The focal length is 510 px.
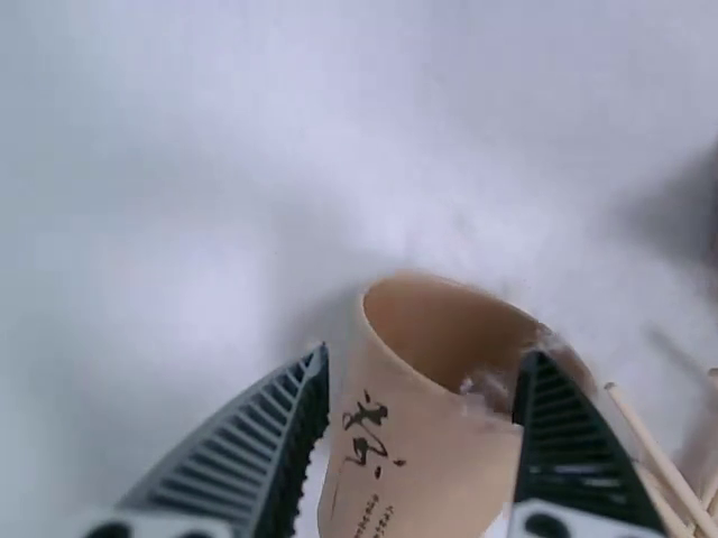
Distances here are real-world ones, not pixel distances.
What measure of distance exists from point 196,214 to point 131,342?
0.061 meters

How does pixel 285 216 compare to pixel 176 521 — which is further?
pixel 285 216

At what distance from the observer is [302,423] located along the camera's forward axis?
105mm

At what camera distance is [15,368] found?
0.212m

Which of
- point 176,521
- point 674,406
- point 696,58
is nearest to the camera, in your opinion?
point 176,521

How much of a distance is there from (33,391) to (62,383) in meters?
0.014

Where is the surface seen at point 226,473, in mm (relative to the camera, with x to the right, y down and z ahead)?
(-23, 36, 89)

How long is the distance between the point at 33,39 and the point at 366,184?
0.130 meters

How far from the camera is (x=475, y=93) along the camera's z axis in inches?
6.93

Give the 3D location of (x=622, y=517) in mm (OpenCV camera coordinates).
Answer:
(40, 38, 78)

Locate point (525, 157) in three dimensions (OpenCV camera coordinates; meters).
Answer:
(0.059, -0.040, 0.180)

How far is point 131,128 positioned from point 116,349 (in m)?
0.088

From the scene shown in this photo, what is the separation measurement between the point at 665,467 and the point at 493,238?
0.118 m

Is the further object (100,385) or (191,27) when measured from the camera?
(100,385)

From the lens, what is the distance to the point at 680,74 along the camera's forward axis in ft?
0.560

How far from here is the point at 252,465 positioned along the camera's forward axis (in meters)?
0.091

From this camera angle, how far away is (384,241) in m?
0.190

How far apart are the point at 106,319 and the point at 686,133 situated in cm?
22.6

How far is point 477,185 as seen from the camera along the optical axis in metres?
0.183

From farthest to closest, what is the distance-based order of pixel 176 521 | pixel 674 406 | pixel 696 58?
pixel 674 406 > pixel 696 58 > pixel 176 521

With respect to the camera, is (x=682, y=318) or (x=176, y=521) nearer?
(x=176, y=521)

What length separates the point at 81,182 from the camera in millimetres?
191

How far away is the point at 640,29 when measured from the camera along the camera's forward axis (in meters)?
0.168
